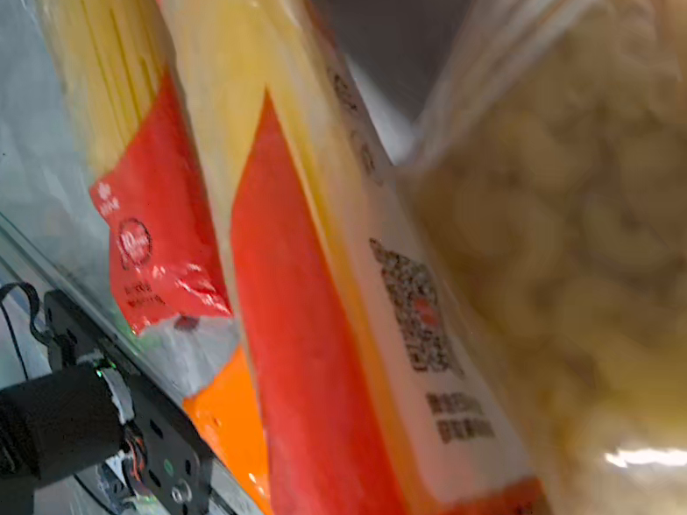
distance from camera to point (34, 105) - 42.4 cm.
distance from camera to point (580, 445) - 12.5 cm.
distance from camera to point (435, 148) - 14.8 cm.
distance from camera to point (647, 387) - 11.7 cm.
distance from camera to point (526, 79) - 12.8 cm.
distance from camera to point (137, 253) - 29.5 cm.
